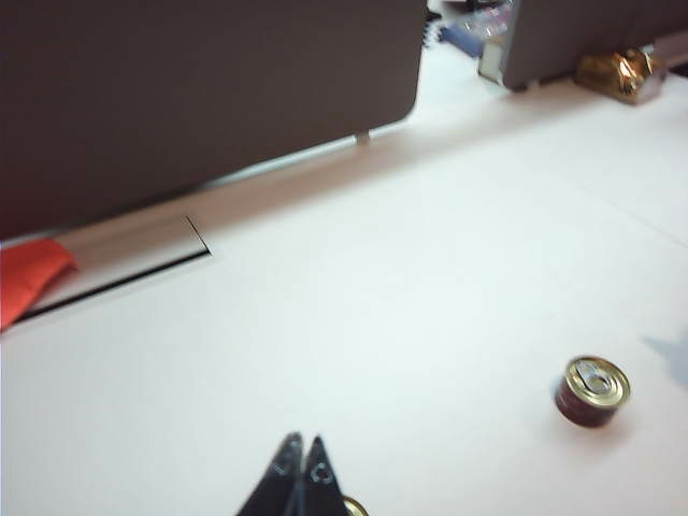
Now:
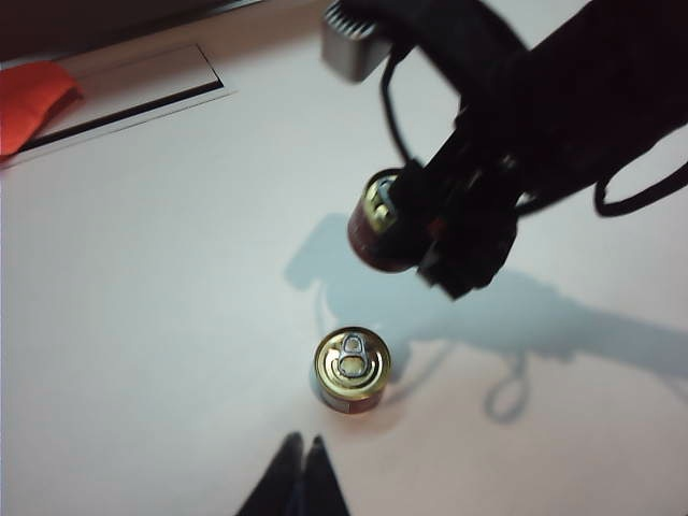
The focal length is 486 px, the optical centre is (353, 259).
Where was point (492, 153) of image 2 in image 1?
moved
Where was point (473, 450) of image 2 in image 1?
out of view
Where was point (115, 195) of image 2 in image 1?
[103, 364]
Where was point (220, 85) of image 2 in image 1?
[207, 252]
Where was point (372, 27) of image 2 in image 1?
moved
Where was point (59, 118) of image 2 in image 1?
[54, 290]
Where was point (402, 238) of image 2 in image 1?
moved
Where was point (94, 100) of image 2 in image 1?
[88, 271]
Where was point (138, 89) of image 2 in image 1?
[130, 259]
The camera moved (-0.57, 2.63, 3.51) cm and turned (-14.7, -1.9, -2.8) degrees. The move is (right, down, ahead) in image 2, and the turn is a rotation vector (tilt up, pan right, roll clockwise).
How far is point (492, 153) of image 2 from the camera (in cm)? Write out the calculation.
In image 1: it moved, so can't triangulate
Estimated depth ≈ 20.3 cm
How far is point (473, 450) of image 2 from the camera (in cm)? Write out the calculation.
In image 1: out of view, so can't triangulate
Estimated depth ≈ 34.5 cm
